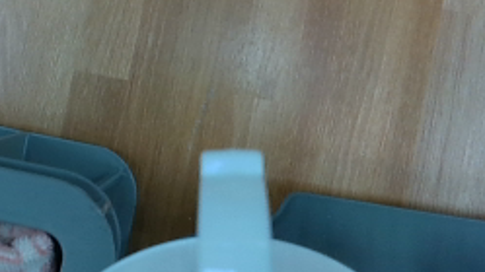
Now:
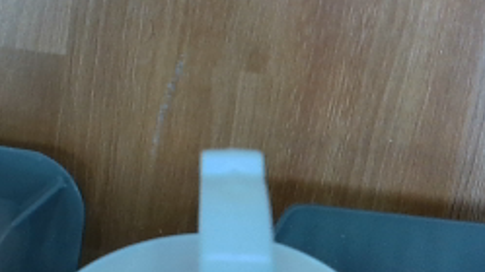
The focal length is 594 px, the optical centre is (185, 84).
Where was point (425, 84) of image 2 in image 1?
[386, 114]
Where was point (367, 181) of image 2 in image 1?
[345, 185]
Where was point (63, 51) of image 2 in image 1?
[126, 77]
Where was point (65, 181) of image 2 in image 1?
[124, 171]
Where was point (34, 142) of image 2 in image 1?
[98, 145]
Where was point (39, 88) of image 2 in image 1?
[106, 104]
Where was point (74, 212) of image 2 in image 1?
[129, 195]
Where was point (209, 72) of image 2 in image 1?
[232, 98]
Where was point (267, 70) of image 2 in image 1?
[274, 98]
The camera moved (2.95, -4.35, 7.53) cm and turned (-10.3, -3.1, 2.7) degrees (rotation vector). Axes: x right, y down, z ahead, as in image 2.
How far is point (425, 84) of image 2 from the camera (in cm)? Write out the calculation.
Same point in image 1: (386, 114)
Lens distortion: small
With the camera's turn undone = (386, 114) rotated by (10.3, 3.1, -2.7) degrees = (423, -4)
Shift in y = -4 - 84 = -88 px
Pixels from centre = -4 - 84 = -88 px
Depth = (focal length * move down - pixels from centre * move ahead) / shift = (594 * (-4.35) - (-88) * 7.53) / (-88) = (-2583.9 - (-662.64)) / (-88) = -1921.26 / (-88) = 21.8 cm
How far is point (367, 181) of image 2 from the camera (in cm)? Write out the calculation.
Same point in image 1: (345, 185)
Lens distortion: small
With the camera's turn undone = (345, 185) rotated by (10.3, 3.1, -2.7) degrees = (380, 70)
Shift in y = 70 - 181 = -111 px
Pixels from centre = 70 - 84 = -14 px
Depth = (focal length * move down - pixels from centre * move ahead) / shift = (594 * (-4.35) - (-14) * 7.53) / (-111) = (-2583.9 - (-105.42)) / (-111) = -2478.48 / (-111) = 22.3 cm
